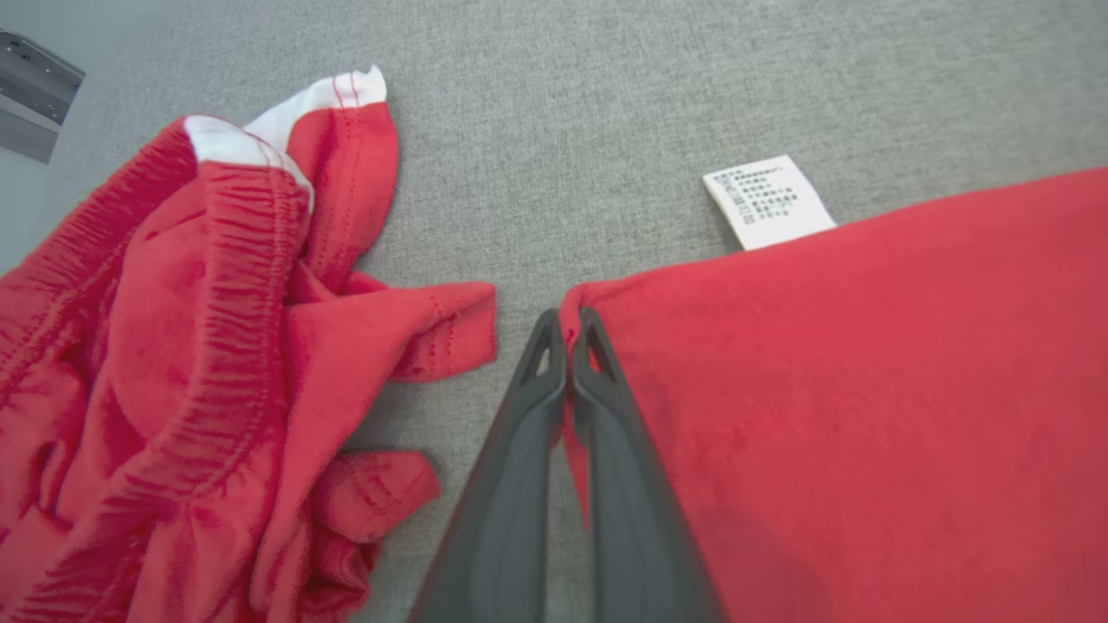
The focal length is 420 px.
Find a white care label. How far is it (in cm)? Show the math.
Pixel: (765, 200)
Endpoints: (723, 213), (815, 188)
Span in pixels = √((815 − 723)² + (213 − 188)²) = 95 px
Actual span ≈ 2.7 cm
Depth = focal length × actual span ÷ span in pixels = 420 × 2.7 ÷ 95 = 11.9 cm
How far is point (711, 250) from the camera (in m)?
0.12
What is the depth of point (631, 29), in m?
0.15
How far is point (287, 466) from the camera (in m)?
0.09
